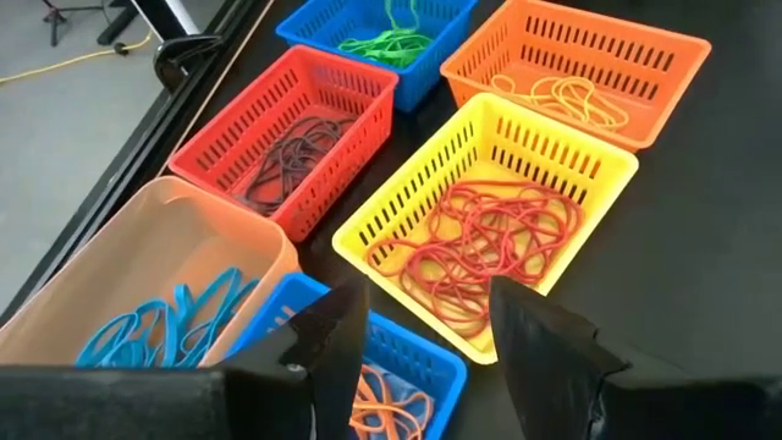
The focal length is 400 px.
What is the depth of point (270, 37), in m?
0.46
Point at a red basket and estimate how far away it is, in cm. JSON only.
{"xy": [287, 135], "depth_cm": 36.0}
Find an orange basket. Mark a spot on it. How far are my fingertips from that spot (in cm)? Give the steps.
Where the fingertips would meet: pixel (431, 293), depth ≈ 11.0 cm
Orange basket: pixel (574, 67), depth ≈ 33.5 cm
Forward = object depth - fingertip depth = 33.5 - 11.0 = 22.5 cm
Right of the fingertips ≈ 14.4 cm
Down from the fingertips ≈ -15.2 cm
Straight-line distance = √(forward² + right² + down²) = √(22.5² + 14.4² + (-15.2)²) = 30.7 cm
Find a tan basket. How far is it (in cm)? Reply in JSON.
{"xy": [160, 264], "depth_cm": 29.4}
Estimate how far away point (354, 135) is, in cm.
28.6
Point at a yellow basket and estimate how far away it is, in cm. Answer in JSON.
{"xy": [490, 232], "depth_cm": 27.6}
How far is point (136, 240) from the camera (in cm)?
27.3
